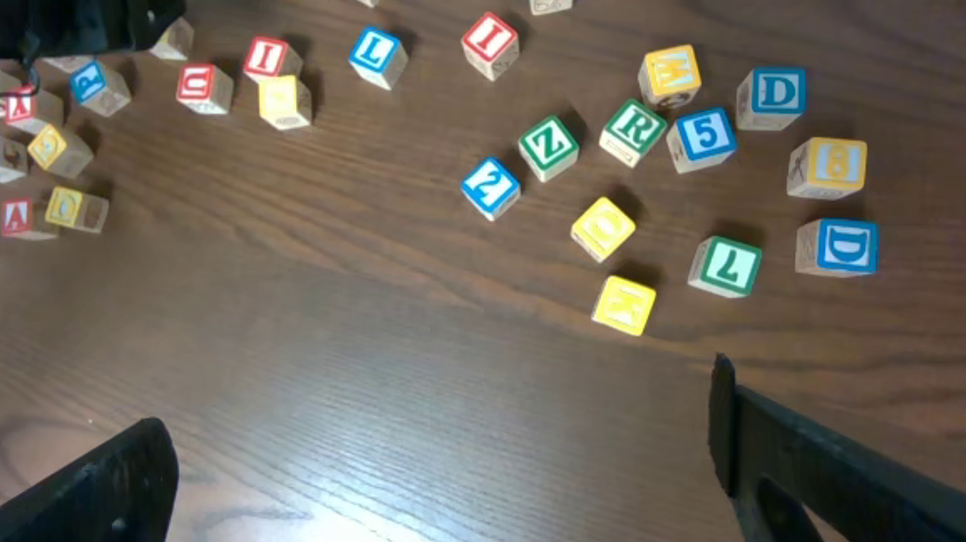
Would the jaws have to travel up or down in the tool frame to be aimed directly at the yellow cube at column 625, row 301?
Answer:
down
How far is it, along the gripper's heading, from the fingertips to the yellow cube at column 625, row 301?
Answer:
approximately 22.6 cm
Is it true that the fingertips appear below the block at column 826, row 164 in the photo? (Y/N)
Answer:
Y
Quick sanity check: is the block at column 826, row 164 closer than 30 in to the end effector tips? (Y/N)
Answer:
Y
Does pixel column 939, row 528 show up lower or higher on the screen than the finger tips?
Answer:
lower
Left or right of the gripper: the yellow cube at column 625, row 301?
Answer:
right
